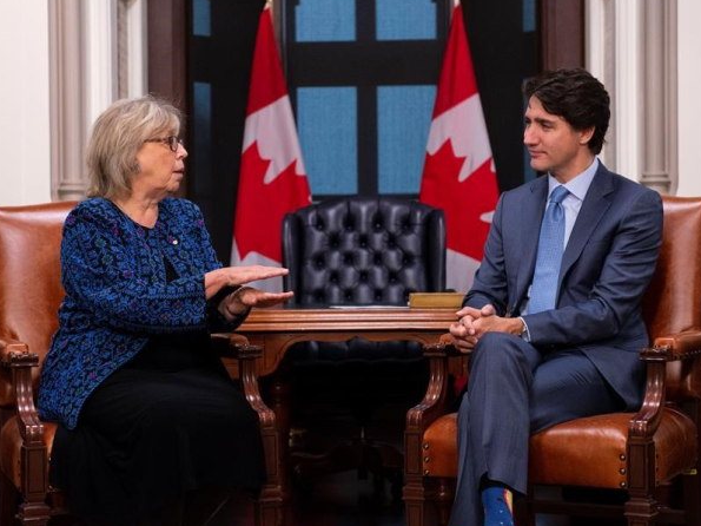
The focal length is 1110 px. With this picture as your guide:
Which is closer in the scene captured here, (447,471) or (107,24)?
(447,471)

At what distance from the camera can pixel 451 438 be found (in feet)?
9.34

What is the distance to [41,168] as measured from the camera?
483 centimetres

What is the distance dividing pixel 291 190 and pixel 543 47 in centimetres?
159

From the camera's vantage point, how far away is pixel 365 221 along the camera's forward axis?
194 inches

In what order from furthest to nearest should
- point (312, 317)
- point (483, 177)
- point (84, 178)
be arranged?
point (483, 177)
point (84, 178)
point (312, 317)

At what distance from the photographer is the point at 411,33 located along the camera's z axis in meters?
6.33

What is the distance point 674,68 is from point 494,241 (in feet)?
6.70

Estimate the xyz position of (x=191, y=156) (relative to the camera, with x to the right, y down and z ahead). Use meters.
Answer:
(-0.89, -0.60, 6.19)

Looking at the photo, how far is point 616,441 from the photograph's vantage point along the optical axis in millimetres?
2678

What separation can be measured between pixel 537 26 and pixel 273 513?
13.1 ft

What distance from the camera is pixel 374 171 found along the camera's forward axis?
6347mm

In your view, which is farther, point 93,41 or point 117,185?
point 93,41

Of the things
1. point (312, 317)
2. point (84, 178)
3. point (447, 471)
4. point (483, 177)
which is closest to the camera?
point (447, 471)

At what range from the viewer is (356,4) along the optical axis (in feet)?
20.8

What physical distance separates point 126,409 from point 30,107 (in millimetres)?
2501

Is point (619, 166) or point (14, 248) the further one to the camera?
point (619, 166)

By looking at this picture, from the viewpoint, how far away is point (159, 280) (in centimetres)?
298

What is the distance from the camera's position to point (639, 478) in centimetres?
264

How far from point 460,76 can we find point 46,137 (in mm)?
2282

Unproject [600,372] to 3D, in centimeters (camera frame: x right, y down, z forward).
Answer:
(66, 29, 290)

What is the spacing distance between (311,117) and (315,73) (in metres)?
0.25

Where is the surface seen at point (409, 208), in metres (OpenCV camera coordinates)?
(0.26, -0.24, 4.93)
